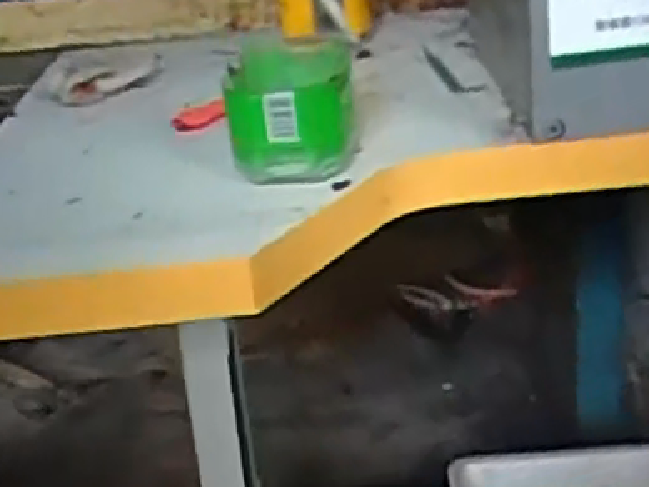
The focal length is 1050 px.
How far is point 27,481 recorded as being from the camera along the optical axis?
1471mm

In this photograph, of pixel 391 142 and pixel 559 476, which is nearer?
pixel 391 142

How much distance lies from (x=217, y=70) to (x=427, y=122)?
0.290 metres

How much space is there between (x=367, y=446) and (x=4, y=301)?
1.227 m

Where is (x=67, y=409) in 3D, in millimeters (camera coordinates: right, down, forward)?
(-484, 313, 1971)

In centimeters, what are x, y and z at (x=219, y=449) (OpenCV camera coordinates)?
(-10.2, 20.0, 101.8)

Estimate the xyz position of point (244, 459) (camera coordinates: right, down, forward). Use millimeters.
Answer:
(-81, 218, 1056)

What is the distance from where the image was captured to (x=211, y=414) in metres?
0.987

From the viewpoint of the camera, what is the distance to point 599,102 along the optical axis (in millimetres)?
674

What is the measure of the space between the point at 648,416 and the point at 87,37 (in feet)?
3.639

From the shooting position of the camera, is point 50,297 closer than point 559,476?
Yes

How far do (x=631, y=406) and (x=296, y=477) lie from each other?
22.88 inches

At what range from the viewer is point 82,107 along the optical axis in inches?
34.89

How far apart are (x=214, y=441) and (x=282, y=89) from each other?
46.3 cm

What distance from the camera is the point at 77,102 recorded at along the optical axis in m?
0.899

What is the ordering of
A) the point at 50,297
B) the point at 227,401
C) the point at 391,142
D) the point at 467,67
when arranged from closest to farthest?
the point at 50,297
the point at 391,142
the point at 467,67
the point at 227,401

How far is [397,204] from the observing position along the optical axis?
0.691m

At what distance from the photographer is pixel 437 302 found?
2.200 metres

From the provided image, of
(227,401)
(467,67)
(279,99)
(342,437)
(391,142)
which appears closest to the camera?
(279,99)

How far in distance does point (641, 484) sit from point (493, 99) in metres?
0.523

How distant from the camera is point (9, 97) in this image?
115.9cm

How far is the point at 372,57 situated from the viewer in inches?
36.24
